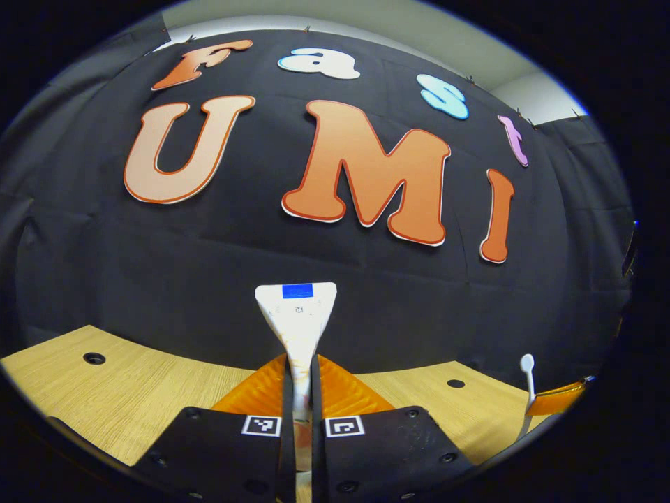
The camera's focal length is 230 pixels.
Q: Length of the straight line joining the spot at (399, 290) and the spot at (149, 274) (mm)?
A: It comes to 584 mm.
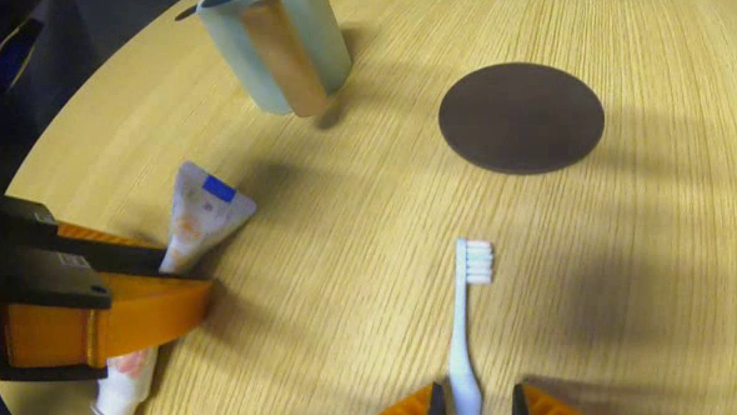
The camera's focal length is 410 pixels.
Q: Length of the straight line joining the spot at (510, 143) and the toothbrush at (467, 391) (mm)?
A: It comes to 121 mm.
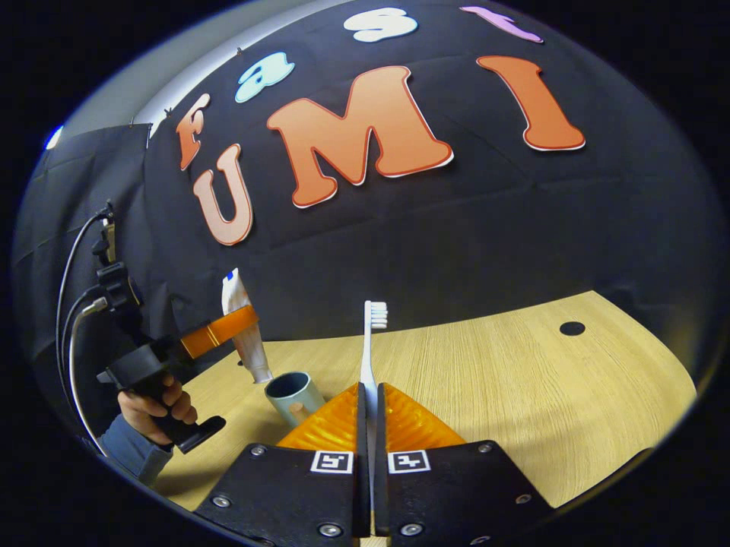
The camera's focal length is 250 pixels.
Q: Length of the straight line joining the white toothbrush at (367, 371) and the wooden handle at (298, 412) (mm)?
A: It comes to 131 mm.
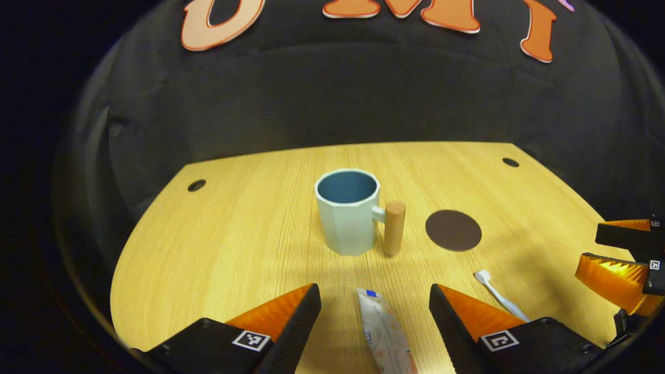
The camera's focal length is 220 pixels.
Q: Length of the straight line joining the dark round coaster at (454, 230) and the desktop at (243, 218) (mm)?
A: It comes to 314 mm.
